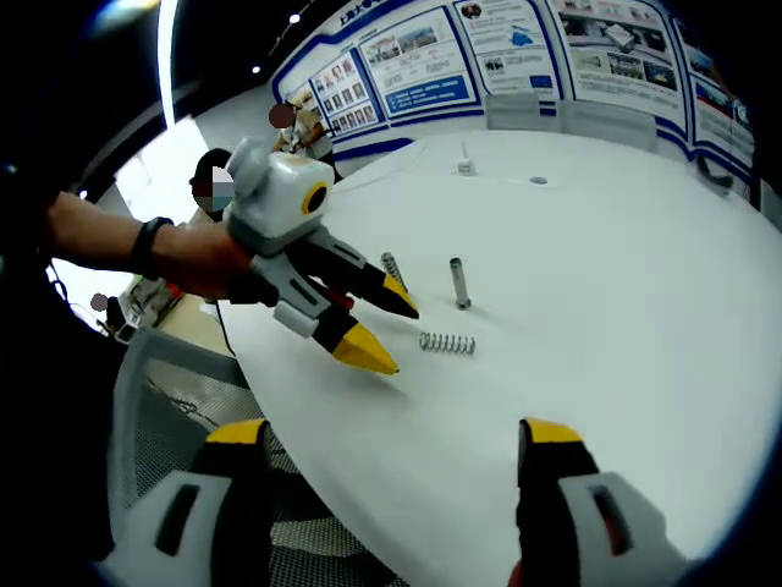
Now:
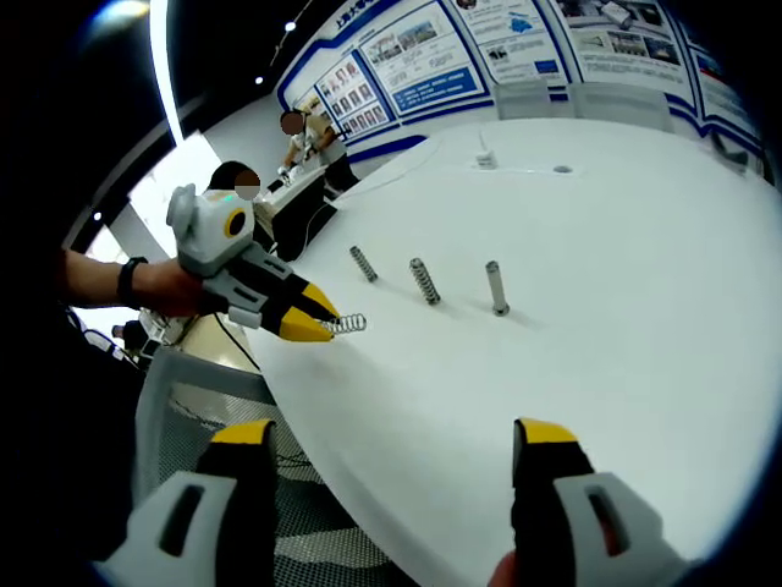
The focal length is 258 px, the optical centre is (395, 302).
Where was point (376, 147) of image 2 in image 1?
[363, 146]
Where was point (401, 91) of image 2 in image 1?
[394, 93]
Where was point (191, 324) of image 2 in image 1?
[166, 312]
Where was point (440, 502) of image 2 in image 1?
[399, 477]
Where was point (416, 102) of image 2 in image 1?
[407, 105]
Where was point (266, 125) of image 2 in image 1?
[256, 116]
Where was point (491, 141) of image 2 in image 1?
[474, 149]
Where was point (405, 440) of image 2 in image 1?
[367, 419]
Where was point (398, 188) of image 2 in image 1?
[379, 189]
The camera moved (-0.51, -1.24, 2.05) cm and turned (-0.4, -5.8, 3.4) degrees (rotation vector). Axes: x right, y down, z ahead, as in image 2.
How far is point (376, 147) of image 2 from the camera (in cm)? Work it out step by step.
In image 1: (363, 146)
Lens distortion: too large to triangulate
Depth by eye ≈ 301.5 cm
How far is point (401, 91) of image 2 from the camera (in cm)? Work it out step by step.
In image 1: (394, 93)
Lens distortion: too large to triangulate
Depth by eye ≈ 204.9 cm
